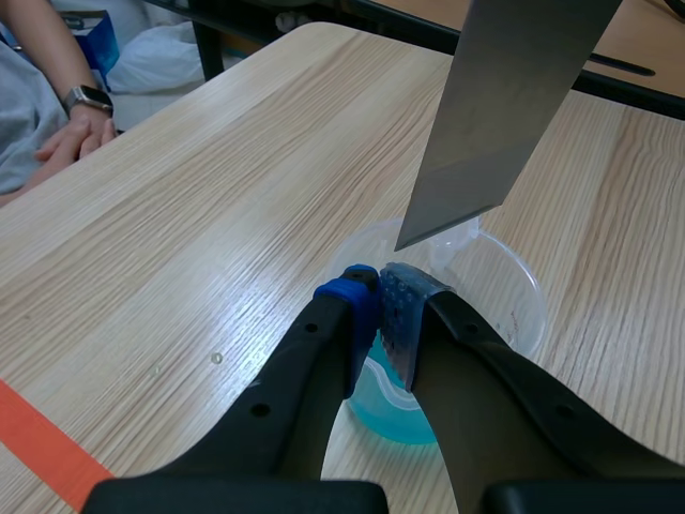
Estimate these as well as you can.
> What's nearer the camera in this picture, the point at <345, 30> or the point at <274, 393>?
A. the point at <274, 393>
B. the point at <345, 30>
A
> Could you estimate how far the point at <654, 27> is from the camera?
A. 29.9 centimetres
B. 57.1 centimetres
B
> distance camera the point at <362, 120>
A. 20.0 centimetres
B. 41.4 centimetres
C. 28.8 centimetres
B
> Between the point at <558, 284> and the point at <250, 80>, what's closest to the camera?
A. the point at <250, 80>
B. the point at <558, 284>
B
